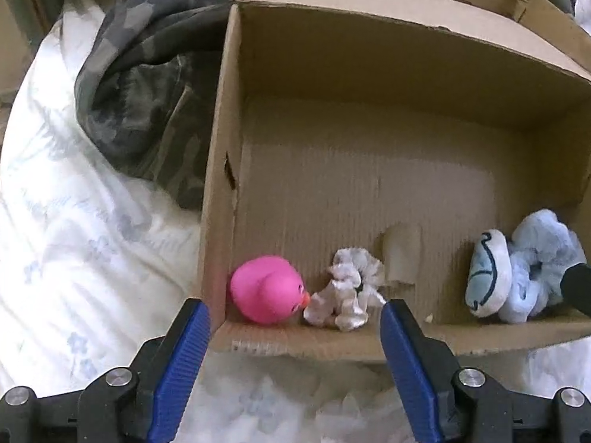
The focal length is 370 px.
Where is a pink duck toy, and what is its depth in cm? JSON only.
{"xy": [266, 290], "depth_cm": 21.4}
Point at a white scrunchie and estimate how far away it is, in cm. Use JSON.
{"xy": [347, 290], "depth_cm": 22.0}
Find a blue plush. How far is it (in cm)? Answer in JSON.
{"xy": [519, 266], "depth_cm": 23.8}
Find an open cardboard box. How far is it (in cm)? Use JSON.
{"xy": [418, 114], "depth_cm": 29.3}
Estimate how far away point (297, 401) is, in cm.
21.6
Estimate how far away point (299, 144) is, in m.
0.279
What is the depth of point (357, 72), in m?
0.244
